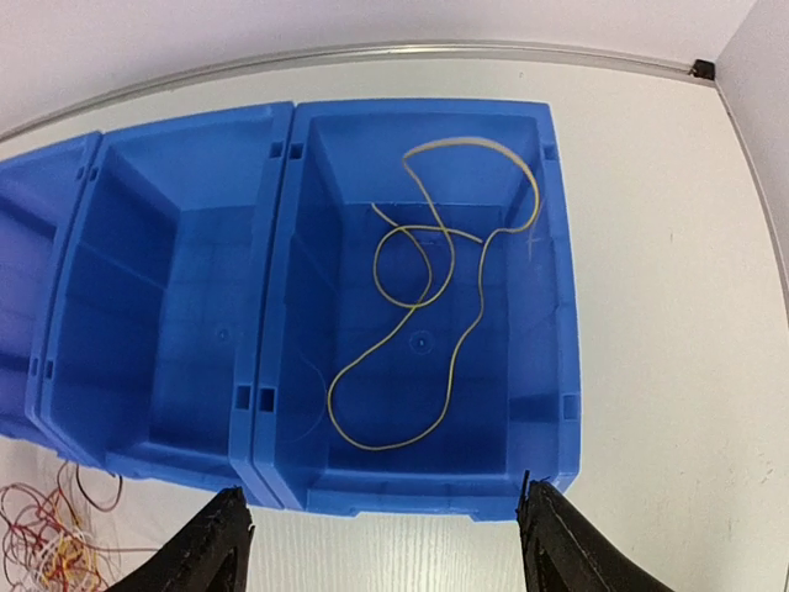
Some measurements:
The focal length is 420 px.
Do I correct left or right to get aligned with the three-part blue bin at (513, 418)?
Right, as far as I can tell.
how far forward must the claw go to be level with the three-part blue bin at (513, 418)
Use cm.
14.1 cm along the approach axis.
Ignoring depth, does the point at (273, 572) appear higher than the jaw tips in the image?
No.
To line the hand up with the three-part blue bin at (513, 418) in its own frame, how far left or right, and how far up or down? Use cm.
It's 8.7 cm right and 10.3 cm down in the gripper's frame.
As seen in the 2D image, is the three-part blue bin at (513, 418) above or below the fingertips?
In the 2D image, the three-part blue bin at (513, 418) is above the fingertips.
